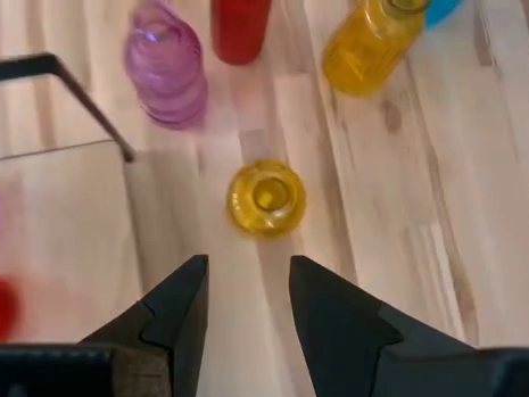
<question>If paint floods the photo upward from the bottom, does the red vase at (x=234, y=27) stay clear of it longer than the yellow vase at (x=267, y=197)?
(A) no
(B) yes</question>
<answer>B</answer>
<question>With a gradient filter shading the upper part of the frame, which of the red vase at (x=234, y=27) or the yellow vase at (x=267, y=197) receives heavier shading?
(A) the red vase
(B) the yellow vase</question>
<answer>A</answer>
